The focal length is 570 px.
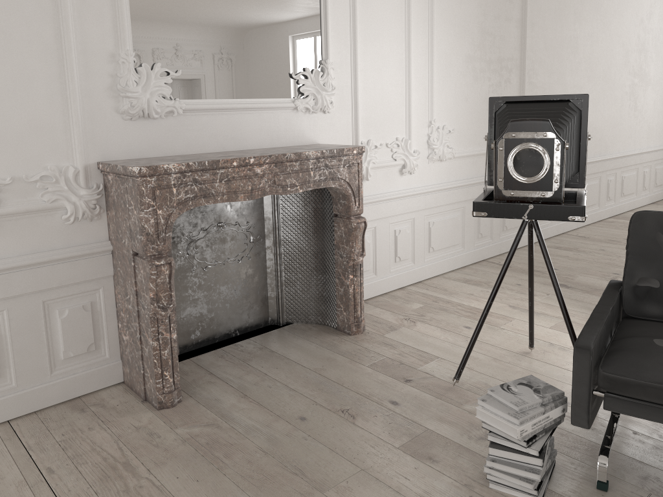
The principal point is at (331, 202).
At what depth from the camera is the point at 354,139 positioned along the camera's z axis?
421 cm

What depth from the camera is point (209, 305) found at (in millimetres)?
3671

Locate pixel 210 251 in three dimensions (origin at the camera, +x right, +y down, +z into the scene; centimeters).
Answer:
(-77, 31, 364)

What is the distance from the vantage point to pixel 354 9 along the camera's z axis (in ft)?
13.3

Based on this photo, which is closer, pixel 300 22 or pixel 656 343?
pixel 656 343

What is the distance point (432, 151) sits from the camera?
480cm

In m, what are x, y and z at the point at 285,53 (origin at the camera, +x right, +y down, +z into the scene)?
(-0.30, -0.97, 3.73)

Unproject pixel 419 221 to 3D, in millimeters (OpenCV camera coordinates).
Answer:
(743, 159, 4811)

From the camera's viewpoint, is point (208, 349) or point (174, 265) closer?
point (174, 265)

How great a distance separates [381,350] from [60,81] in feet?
7.70

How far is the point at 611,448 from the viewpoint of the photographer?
2.47 m

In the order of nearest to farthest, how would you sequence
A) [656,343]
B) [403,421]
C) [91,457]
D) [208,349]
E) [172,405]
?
[656,343]
[91,457]
[403,421]
[172,405]
[208,349]

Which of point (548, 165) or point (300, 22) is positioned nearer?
point (548, 165)

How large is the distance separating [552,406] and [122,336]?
2.19 m

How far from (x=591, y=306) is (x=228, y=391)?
271cm

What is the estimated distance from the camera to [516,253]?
573 centimetres

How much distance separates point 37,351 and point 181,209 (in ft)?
3.40

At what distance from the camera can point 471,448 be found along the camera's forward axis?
250cm

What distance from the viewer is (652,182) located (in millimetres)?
8231

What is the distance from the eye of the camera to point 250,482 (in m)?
2.32

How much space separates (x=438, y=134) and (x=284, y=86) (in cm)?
163

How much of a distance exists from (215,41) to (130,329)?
5.59ft

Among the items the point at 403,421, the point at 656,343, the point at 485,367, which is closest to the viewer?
the point at 656,343
